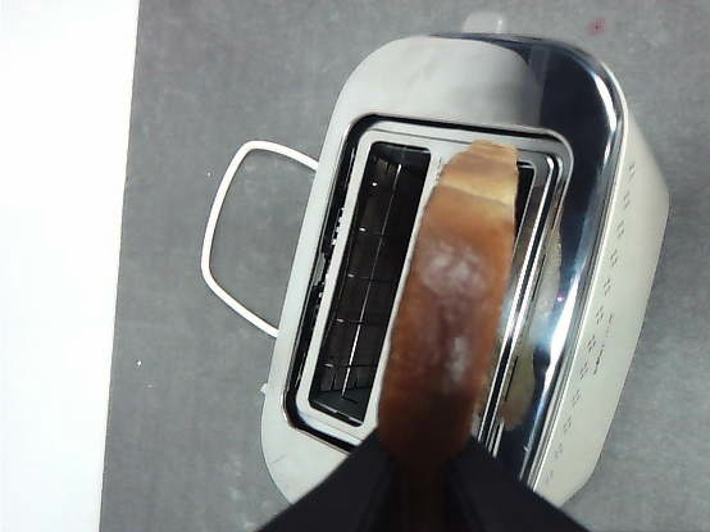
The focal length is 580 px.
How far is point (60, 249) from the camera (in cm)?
62.3
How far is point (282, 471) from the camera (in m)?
0.309
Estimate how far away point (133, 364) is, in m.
0.653
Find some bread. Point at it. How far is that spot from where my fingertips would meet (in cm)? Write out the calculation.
Where the fingertips would meet: pixel (419, 426), depth ≈ 13.3 cm
Bread: pixel (449, 309), depth ≈ 9.2 cm
Ahead = object depth − fingertip depth = 9.2 − 13.3 = -4.1 cm
Right of the fingertips ≈ 0.5 cm
Down from the fingertips ≈ -2.7 cm
Total distance = √(ahead² + right² + down²) = √((-4.1)² + 0.5² + (-2.7)²) = 4.9 cm
